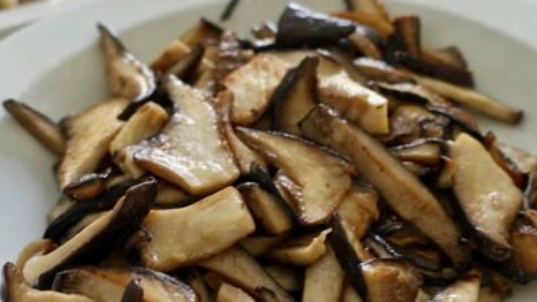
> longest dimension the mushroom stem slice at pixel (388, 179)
Roughly 6.3 centimeters.
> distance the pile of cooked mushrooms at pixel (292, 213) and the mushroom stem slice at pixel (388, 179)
The distance is about 3.3 centimeters.
